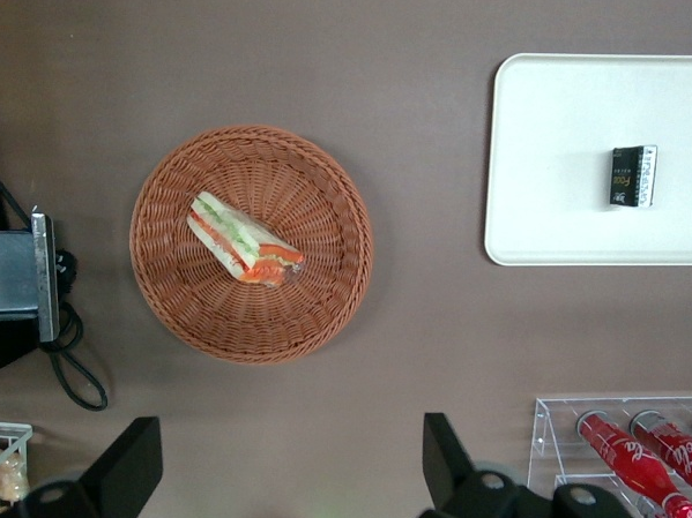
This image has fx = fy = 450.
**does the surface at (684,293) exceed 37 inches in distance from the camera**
no

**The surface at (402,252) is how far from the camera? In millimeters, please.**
603 millimeters

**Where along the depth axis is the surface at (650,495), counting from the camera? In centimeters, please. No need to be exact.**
51 centimeters

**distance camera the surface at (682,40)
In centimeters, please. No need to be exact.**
56 centimeters

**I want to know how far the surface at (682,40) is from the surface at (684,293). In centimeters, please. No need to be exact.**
33 centimeters

